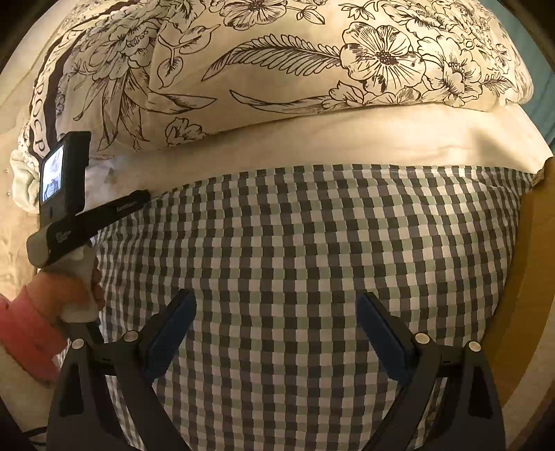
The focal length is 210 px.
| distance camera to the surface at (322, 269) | 16.5 centimeters. |
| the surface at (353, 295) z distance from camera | 15.1 centimeters. |
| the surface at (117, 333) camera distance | 18.9 centimeters. |
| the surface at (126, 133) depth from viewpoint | 19.1 centimeters. |
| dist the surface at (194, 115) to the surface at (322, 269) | 19.6 centimeters. |
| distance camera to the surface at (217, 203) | 20.7 centimeters. |
